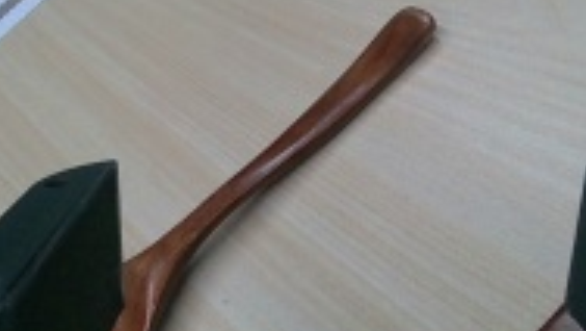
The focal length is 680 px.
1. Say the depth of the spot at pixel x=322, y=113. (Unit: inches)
8.2
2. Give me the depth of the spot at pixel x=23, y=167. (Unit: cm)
25.6
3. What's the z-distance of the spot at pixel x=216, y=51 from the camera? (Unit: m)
0.253
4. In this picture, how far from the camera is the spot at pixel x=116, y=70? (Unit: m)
0.269
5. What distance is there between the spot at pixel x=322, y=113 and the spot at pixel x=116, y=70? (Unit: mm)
102
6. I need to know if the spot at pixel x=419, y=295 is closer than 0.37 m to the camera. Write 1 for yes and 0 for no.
1
